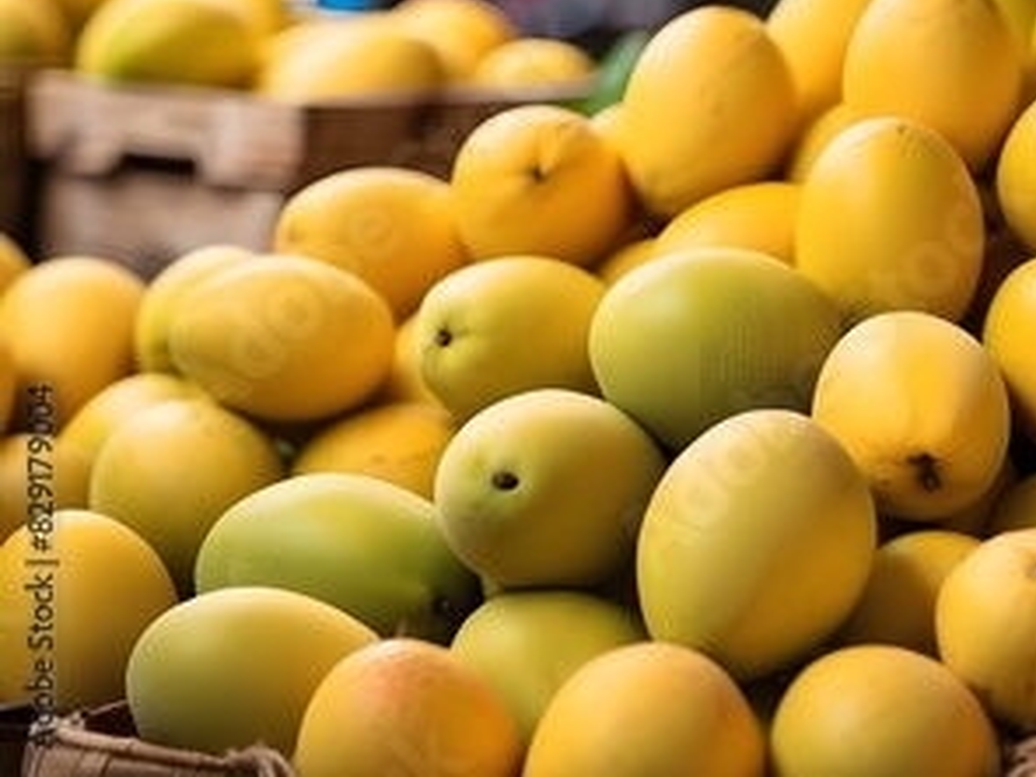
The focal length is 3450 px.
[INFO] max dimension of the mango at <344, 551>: 0.11 m
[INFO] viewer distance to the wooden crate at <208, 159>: 1.74 m
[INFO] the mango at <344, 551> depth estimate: 1.33 m
